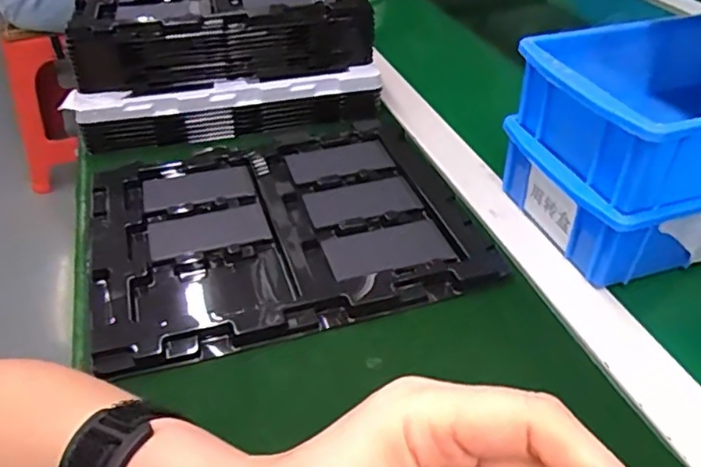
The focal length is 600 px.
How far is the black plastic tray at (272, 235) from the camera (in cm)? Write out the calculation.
Opposite edges: (88, 343), (504, 258)
True span ~ 32.9 cm
Apparent span = sqrt((504 - 88)**2 + (343 - 258)**2) = 425 px
Depth = focal length * true span / apparent span = 600 * 32.9 / 425 = 46.4 cm
